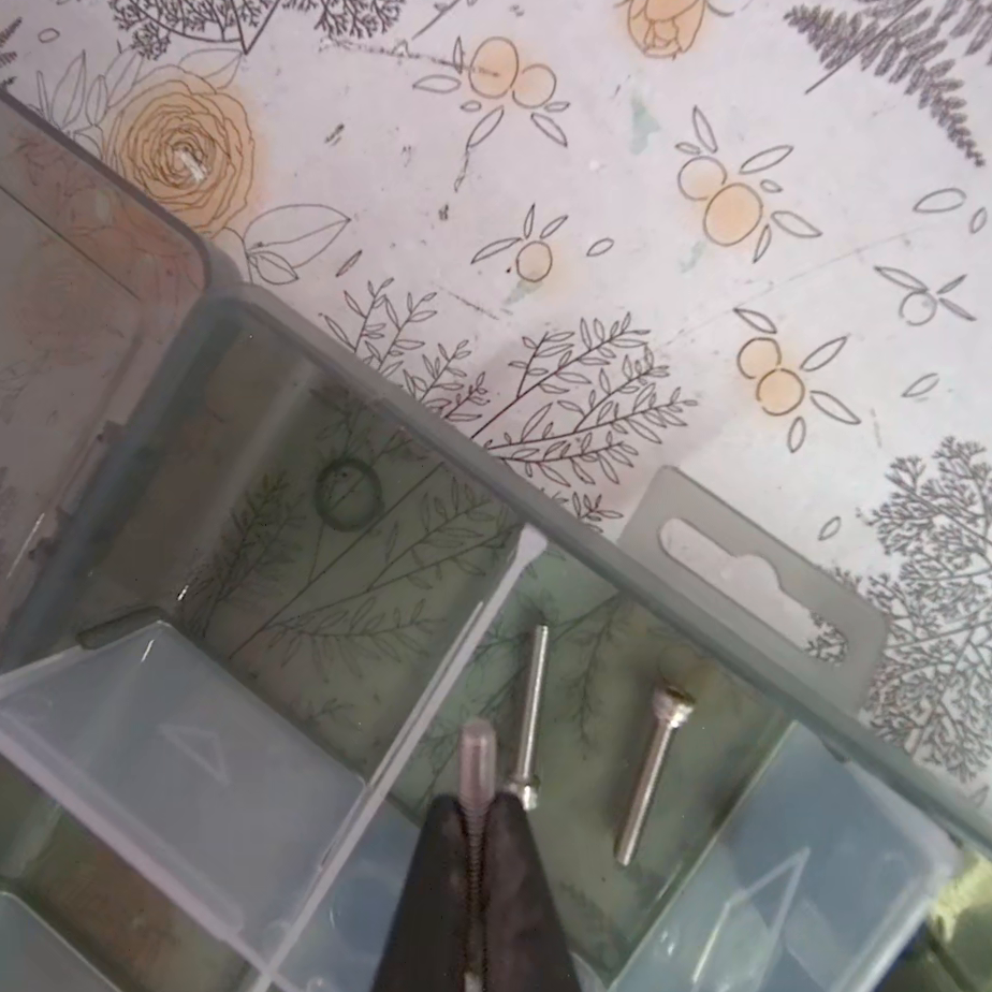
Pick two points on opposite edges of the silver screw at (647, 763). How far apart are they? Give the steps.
True span ~ 3.3 cm
Edges: (615, 845), (677, 690)
Span in the image = sqrt((677 - 615)**2 + (845 - 690)**2) = 167 px
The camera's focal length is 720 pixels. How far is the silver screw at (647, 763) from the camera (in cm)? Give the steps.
Distance from the camera = focal length * true span / span in the image = 720 * 3.3 / 167 = 14.2 cm
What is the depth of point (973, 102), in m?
0.14
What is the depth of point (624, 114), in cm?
15.4
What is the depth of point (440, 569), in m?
0.16
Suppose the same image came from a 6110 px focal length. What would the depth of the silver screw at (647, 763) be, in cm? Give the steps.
Distance from the camera = focal length * true span / span in the image = 6110 * 3.3 / 167 = 120.7 cm
